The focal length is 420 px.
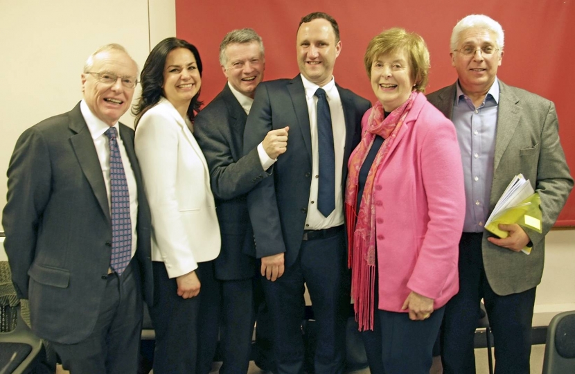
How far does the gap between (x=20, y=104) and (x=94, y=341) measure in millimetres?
1712

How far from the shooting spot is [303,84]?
195 centimetres

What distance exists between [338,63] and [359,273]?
1450 mm

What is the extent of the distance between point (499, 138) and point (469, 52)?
0.42 meters

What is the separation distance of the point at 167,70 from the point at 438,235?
4.46 ft

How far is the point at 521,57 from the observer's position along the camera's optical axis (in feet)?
8.73

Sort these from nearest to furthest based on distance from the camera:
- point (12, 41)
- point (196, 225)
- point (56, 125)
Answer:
point (56, 125)
point (196, 225)
point (12, 41)

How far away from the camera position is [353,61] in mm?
2641

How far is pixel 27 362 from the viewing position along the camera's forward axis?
6.54ft

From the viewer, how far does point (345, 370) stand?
8.32 ft

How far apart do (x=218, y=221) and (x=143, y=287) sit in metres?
0.43

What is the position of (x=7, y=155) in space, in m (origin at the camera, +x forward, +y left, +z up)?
(2.58, 1.72, 0.19)

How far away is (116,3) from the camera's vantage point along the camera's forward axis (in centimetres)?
250

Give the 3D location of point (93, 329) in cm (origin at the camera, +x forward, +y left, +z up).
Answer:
(152, 70, -51)

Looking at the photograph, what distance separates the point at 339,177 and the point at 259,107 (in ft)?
1.59

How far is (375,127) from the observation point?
1707 millimetres

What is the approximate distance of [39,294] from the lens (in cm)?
148

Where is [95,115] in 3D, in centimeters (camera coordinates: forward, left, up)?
(159, 73, 27)

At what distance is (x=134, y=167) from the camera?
1.70 m

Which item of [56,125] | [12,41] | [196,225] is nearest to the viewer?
[56,125]

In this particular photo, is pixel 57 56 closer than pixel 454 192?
No

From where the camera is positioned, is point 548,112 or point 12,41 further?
point 12,41

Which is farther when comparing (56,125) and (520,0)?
(520,0)
